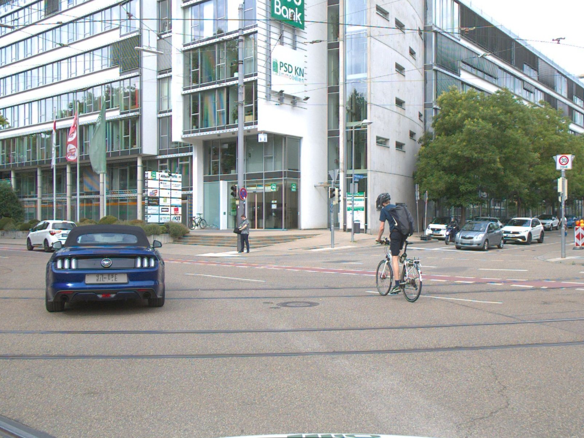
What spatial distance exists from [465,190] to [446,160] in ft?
8.85

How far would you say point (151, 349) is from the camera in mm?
6990

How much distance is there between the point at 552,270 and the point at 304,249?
1524cm

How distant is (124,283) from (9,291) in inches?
219

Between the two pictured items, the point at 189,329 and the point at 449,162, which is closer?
the point at 189,329

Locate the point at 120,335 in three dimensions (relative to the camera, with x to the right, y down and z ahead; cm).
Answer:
(-223, 146, 774)

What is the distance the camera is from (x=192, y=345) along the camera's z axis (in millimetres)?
7022

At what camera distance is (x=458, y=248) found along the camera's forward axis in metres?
32.4

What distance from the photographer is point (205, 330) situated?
8.20 metres

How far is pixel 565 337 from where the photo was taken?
7.52 metres

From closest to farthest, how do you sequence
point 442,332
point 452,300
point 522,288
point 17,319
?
point 442,332
point 17,319
point 452,300
point 522,288

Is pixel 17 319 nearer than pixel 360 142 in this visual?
Yes

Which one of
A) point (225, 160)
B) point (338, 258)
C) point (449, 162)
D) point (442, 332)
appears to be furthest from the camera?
point (225, 160)

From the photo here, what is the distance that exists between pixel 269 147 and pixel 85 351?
36447 millimetres

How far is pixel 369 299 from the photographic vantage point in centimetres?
1118

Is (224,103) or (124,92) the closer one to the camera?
(224,103)

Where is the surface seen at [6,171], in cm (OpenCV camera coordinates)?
(-3083, -485, 6411)

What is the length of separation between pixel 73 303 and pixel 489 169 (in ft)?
118

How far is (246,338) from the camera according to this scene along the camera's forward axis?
7.44 metres

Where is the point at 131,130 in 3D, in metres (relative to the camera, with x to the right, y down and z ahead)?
(-14.28, -7.55, 52.74)

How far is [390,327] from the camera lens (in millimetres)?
8060

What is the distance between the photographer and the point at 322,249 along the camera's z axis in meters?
30.6

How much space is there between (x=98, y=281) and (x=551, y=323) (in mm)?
6630
